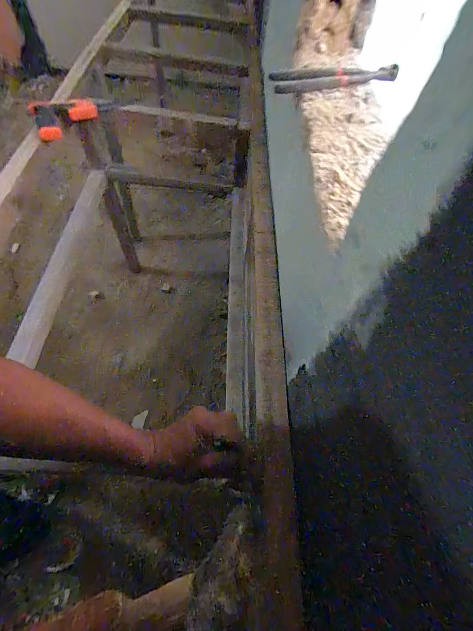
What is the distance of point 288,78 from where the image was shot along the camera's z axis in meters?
0.487

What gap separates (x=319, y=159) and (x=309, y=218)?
0.100m

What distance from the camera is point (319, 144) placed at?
0.407m

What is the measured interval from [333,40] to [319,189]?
414 millimetres

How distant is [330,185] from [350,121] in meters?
0.154

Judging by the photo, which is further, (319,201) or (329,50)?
(329,50)

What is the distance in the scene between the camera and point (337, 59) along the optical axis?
0.545 metres

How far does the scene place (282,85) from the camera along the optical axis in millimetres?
487

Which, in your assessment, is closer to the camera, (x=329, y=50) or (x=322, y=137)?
(x=322, y=137)

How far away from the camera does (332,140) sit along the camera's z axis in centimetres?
41.2

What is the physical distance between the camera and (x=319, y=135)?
16.46 inches

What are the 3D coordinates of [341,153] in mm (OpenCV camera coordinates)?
(144, -221, 393)

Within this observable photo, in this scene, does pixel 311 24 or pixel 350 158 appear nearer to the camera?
pixel 350 158

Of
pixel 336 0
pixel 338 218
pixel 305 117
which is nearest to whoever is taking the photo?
pixel 338 218

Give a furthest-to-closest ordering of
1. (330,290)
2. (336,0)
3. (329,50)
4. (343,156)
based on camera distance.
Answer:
(329,50) > (336,0) > (343,156) > (330,290)

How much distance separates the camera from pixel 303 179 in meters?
0.388

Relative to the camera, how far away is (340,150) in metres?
0.397

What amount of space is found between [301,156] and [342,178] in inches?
3.47

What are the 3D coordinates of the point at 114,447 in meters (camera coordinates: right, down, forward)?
(-0.142, 0.154, 0.335)

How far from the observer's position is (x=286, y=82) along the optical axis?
0.486m

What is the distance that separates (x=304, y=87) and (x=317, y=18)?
0.523ft

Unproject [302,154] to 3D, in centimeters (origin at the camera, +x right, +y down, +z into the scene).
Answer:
(9.6, -23.4, 42.0)

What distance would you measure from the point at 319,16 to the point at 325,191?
1.346ft
